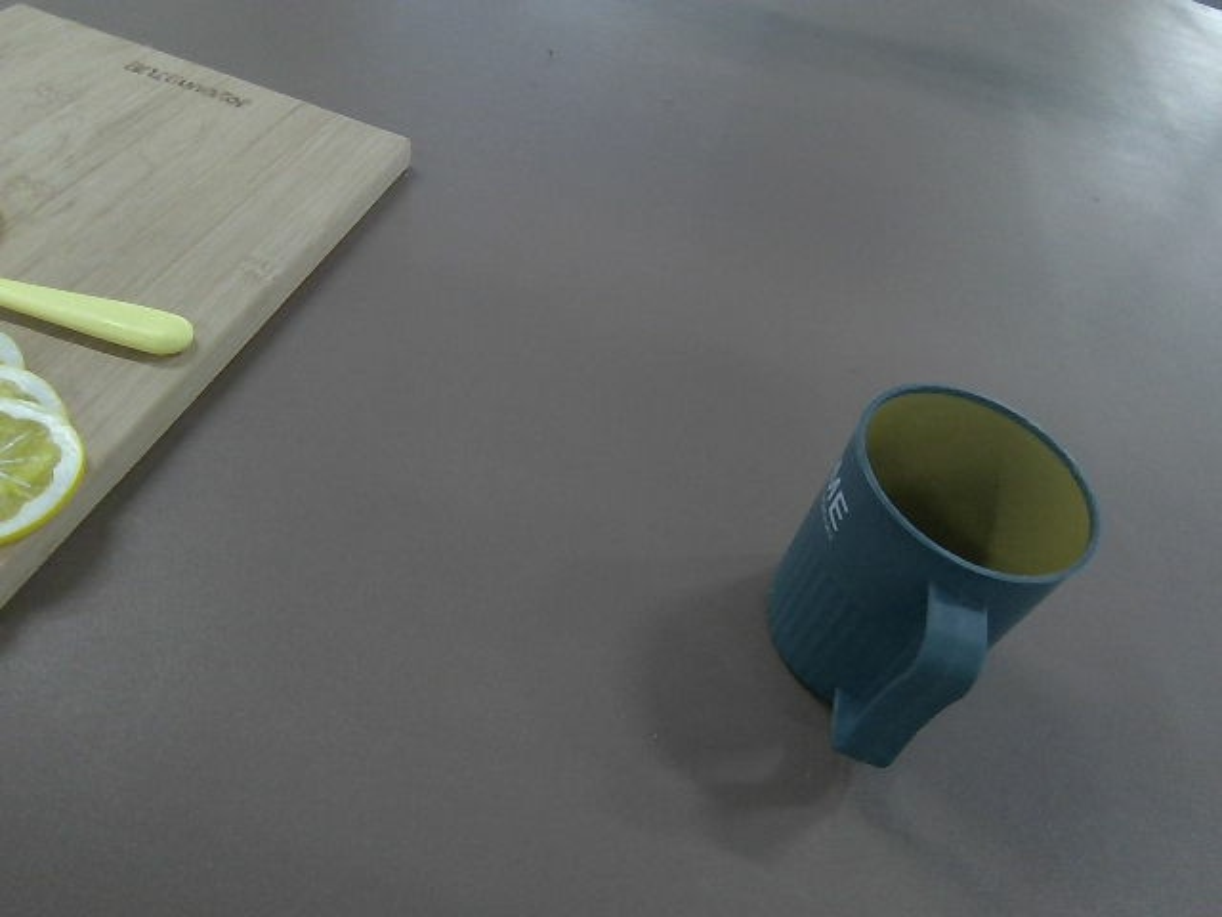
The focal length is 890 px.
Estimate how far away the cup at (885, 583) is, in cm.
31.0
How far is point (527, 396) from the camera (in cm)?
39.8
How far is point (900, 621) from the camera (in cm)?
27.6
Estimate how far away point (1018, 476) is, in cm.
31.0
